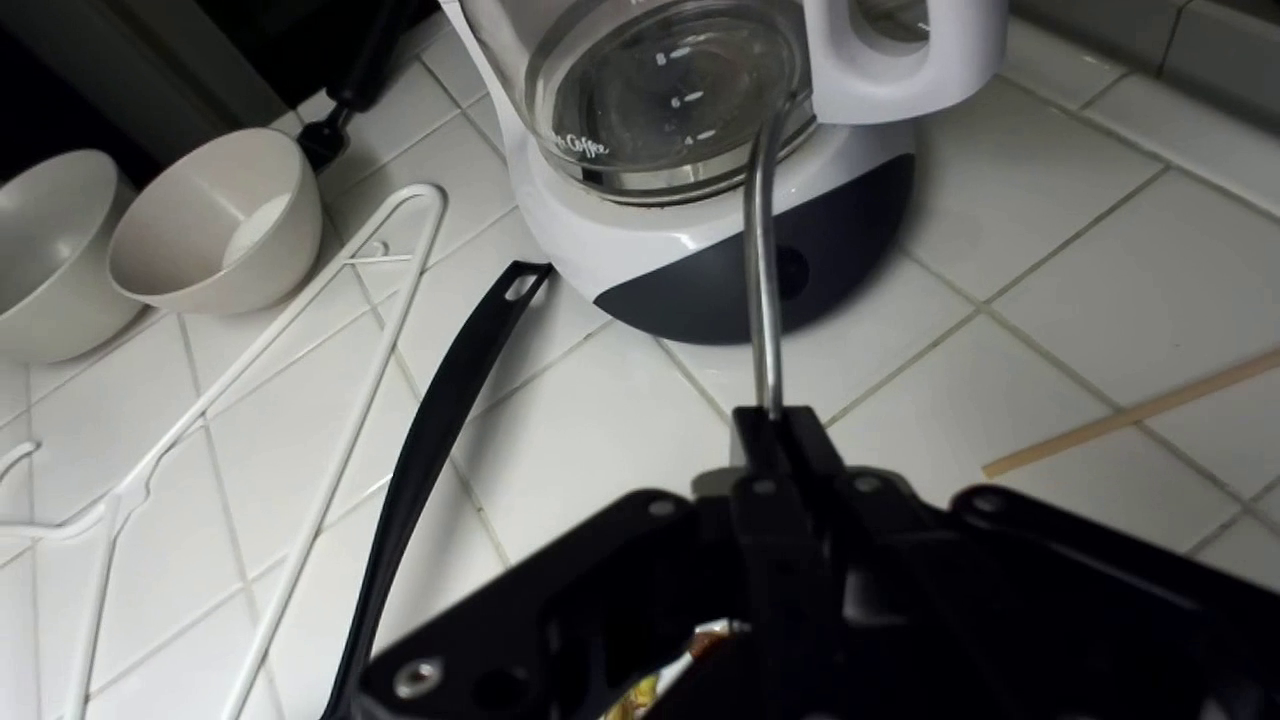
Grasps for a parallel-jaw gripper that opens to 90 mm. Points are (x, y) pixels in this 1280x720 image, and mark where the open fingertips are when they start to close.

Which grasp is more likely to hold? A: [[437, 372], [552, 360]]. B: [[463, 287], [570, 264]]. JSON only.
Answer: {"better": "A", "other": "slips"}

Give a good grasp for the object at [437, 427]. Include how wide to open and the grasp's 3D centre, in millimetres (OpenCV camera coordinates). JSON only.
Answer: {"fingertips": [[424, 381], [558, 373]], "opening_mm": 73, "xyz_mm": [-75, 6, 353]}

